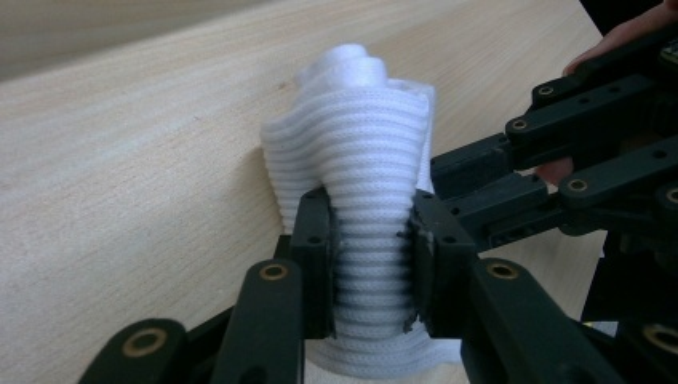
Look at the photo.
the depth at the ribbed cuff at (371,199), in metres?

roughly 0.086 m

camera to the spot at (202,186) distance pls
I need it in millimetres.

roughly 113 mm

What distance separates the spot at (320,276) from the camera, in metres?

roughly 0.072 m

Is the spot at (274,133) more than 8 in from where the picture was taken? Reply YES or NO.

NO

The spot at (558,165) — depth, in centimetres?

roughly 13.8 cm

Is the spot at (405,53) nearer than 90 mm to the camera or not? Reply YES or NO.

NO

